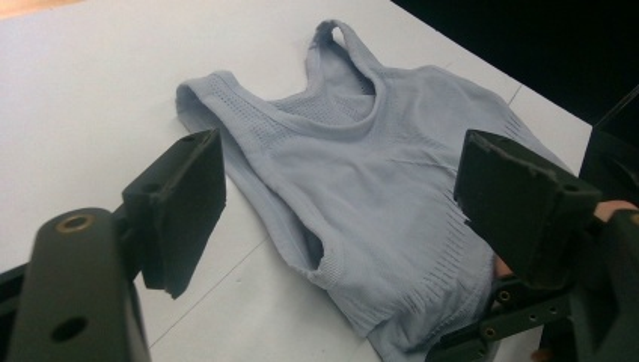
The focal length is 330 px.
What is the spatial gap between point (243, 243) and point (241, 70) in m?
0.185

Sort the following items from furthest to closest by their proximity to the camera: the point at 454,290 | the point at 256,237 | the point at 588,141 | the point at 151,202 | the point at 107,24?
the point at 588,141, the point at 107,24, the point at 256,237, the point at 454,290, the point at 151,202

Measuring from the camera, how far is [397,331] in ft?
0.683

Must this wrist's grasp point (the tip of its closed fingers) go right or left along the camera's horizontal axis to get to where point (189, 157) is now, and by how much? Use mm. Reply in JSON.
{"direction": "left", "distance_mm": 38}

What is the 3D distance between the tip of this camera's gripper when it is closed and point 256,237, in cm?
13.9

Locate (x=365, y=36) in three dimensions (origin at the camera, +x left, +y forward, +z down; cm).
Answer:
(-5.9, 42.1, -18.6)

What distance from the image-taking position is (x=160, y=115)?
0.877ft

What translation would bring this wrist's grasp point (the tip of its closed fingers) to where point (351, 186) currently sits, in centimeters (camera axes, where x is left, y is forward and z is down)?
(-2.2, 16.2, 0.9)

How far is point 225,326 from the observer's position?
0.193 metres

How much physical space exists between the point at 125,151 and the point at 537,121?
0.451 meters

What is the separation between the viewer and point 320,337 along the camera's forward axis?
204mm

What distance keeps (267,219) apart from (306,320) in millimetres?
73

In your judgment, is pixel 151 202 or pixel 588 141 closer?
pixel 151 202

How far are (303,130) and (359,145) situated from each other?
0.053 meters

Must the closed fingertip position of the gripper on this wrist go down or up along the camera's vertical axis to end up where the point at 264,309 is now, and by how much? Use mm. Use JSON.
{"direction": "down", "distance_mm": 85}

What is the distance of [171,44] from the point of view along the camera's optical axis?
1.042 ft

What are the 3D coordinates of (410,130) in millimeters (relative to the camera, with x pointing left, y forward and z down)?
(-88, 314, -49)

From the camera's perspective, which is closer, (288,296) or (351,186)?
(288,296)

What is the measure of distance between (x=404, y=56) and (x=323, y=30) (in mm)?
118

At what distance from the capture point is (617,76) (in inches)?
28.98

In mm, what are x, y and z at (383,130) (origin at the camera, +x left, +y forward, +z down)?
(-61, 311, -48)

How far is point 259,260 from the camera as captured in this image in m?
0.222

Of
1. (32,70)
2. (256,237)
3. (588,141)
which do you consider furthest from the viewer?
(588,141)

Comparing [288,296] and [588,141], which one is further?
[588,141]

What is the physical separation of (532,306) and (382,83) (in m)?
0.236

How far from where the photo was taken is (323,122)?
0.298 metres

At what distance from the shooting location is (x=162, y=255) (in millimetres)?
72
